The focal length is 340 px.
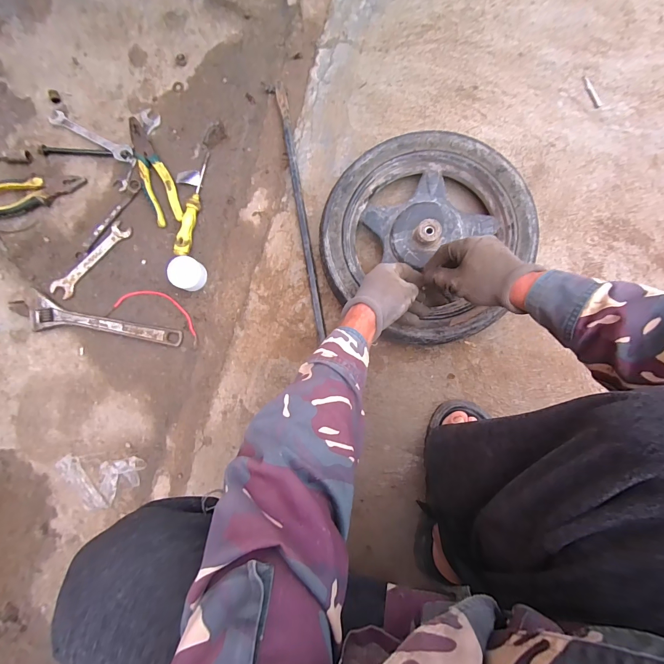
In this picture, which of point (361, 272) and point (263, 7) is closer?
point (361, 272)

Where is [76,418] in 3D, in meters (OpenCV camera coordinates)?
(-0.462, 0.156, 0.607)

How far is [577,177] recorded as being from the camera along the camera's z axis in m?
0.578

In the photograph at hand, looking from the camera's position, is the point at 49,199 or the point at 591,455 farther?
the point at 49,199

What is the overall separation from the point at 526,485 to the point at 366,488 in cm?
34.6

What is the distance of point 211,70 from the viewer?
24.88 inches

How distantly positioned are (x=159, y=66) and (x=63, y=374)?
588 mm

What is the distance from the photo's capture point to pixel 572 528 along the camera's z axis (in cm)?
22.0

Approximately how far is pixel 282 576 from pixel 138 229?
618 millimetres

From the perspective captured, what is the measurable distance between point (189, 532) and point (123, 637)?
0.071 metres

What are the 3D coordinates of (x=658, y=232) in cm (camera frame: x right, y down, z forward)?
(55.8, -17.1, 57.4)

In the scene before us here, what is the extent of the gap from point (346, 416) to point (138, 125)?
0.643 m

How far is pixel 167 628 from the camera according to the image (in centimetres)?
23.9

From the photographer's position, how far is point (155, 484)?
62.1 centimetres

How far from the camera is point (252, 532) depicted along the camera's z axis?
23.0 cm

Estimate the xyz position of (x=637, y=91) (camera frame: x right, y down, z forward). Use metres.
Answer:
(0.528, -0.416, 0.580)

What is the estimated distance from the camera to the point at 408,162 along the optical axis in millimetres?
543

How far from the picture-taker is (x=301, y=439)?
0.302 meters

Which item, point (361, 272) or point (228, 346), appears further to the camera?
point (228, 346)

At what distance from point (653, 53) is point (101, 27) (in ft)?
3.194

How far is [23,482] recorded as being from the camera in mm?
586

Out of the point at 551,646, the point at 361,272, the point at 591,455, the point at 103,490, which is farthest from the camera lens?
the point at 103,490

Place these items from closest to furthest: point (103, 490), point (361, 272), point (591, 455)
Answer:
point (591, 455) → point (361, 272) → point (103, 490)
